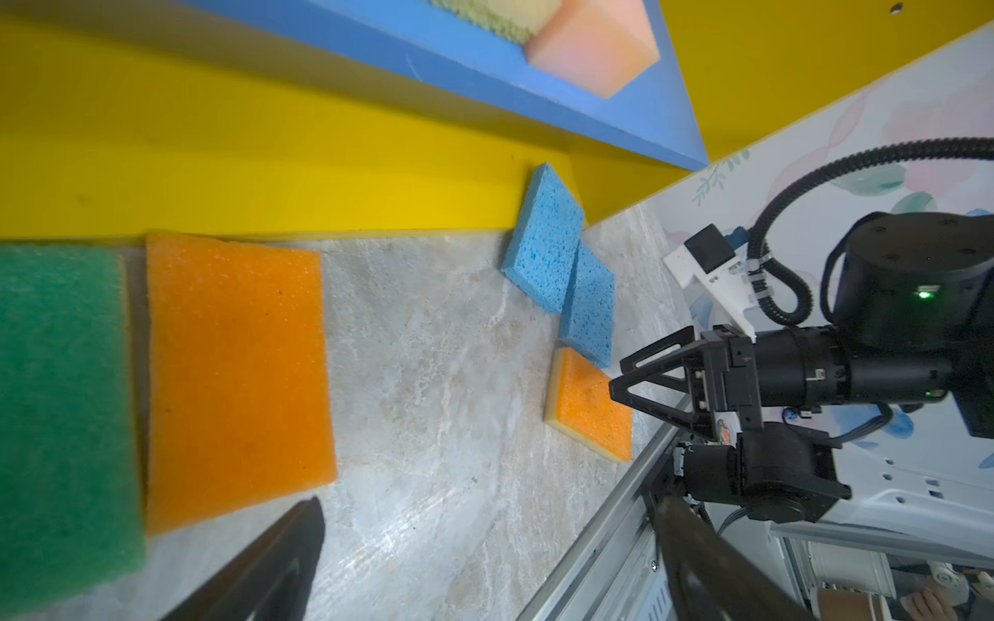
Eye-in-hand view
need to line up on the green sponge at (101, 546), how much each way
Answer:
0.135 m to the left / 0.034 m down.
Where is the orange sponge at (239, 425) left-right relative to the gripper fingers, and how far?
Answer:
0.109 m to the left.
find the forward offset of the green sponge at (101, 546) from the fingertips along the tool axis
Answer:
0.016 m.
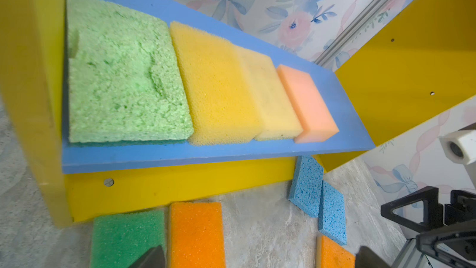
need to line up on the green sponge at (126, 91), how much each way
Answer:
0.089 m to the left / 0.056 m up.
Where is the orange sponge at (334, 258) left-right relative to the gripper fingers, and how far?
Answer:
0.146 m to the right.
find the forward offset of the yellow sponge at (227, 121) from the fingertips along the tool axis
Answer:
0.099 m.
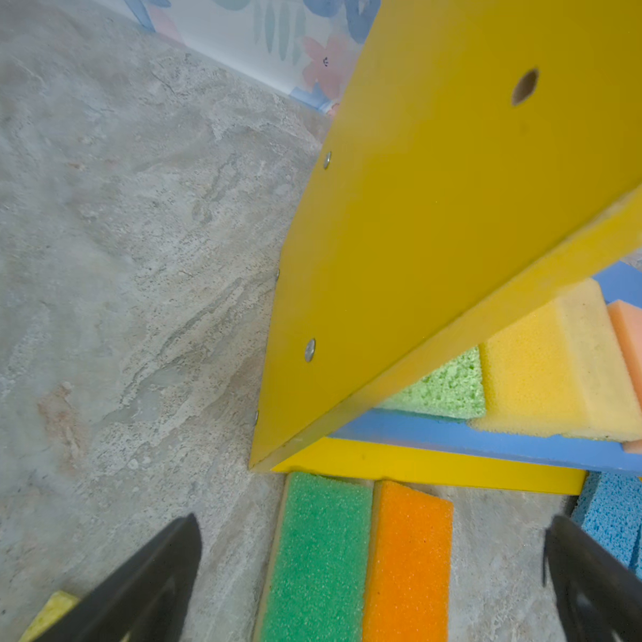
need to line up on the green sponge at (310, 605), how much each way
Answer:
0.038 m to the left / 0.169 m down.
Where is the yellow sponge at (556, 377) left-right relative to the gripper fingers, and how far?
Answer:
0.109 m to the right.
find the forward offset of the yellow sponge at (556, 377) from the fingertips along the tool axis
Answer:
0.110 m.
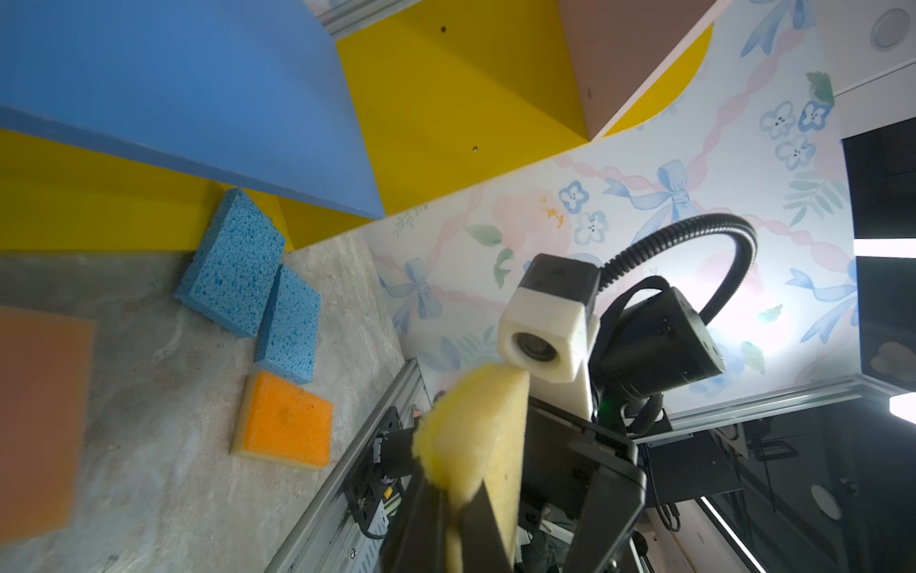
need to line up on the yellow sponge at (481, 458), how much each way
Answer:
0.009 m to the right / 0.015 m up.
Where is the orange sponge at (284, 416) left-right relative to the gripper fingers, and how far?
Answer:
0.163 m to the left.
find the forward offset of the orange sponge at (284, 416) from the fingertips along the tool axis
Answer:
0.176 m.
